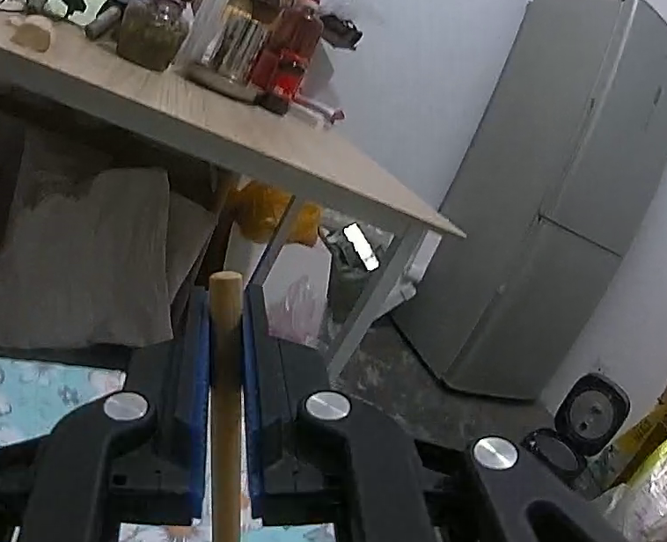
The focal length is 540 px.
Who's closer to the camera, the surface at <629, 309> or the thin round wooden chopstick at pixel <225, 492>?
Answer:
The thin round wooden chopstick at pixel <225, 492>
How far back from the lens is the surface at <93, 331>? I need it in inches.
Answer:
49.7 inches
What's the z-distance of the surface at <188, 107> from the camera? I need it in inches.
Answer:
29.0 inches
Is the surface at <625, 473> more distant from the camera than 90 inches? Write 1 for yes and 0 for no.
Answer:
0
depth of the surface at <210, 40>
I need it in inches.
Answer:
41.3 inches
